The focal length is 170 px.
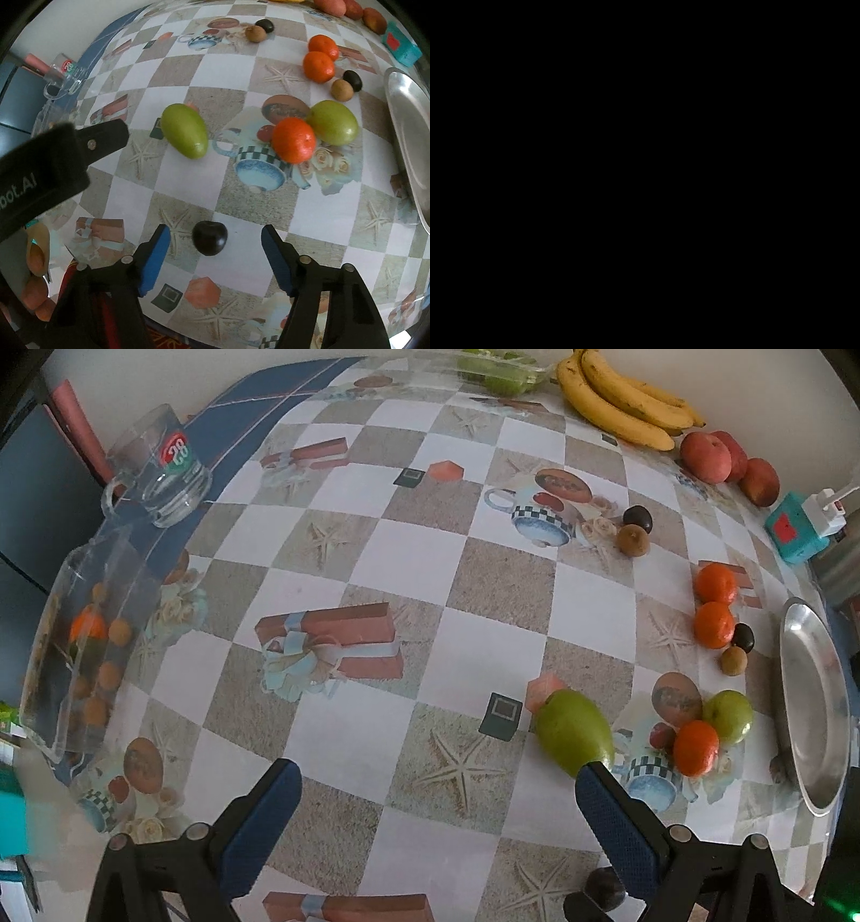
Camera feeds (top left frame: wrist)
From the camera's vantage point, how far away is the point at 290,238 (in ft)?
0.41

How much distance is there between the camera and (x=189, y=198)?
151 mm

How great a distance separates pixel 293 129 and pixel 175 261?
0.506 feet

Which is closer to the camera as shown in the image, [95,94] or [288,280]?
[288,280]

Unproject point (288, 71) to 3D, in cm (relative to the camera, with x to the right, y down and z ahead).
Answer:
(8.4, -12.8, 14.0)

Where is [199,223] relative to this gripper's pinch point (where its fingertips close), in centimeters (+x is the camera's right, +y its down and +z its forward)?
(-1.3, -0.5, 0.1)

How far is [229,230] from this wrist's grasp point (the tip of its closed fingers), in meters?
0.02

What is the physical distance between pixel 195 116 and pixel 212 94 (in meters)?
0.05

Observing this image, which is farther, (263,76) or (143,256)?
(263,76)

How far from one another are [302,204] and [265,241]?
0.05 meters

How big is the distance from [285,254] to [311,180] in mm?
80

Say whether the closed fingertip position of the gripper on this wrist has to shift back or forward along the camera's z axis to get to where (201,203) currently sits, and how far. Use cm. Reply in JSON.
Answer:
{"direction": "forward", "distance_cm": 1.9}

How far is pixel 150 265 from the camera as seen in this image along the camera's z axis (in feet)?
0.25

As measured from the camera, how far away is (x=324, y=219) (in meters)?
0.12

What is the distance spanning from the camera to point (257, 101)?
145mm

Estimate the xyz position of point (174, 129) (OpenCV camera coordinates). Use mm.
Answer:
(-33, -46, 128)

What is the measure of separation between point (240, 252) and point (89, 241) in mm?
178

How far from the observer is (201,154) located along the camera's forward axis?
13.6 centimetres

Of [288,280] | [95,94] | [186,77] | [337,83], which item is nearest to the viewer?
[288,280]

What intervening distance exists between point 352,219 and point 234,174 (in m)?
0.12

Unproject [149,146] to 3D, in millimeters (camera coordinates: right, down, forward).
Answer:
(-71, -43, 170)

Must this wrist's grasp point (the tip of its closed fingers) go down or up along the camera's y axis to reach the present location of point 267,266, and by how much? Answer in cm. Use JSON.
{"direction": "down", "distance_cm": 3.5}

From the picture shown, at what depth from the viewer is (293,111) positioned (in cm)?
13.6

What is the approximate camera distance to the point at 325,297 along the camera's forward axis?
10.3 cm

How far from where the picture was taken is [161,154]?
0.539ft

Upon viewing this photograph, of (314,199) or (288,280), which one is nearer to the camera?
(288,280)

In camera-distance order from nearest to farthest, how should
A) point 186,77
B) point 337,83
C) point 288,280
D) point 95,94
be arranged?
1. point 288,280
2. point 337,83
3. point 186,77
4. point 95,94
